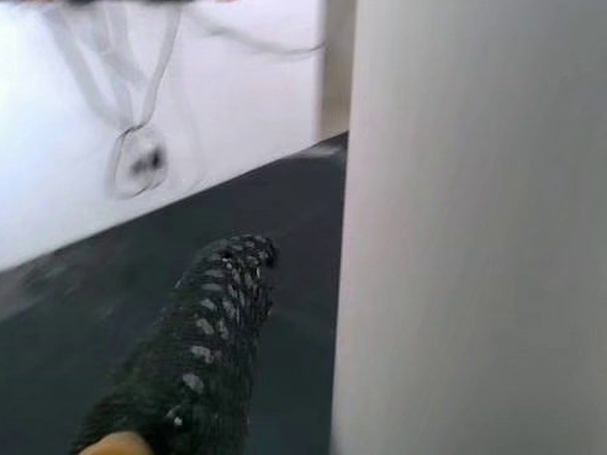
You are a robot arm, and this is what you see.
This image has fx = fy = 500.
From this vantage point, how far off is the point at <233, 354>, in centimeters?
About 7.0 centimeters from the camera.
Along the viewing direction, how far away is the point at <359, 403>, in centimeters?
That's 6.4 centimeters.
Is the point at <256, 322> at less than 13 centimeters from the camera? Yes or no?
Yes.
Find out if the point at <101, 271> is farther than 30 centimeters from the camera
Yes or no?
Yes.
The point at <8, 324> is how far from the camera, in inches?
It's about 15.4 inches away.
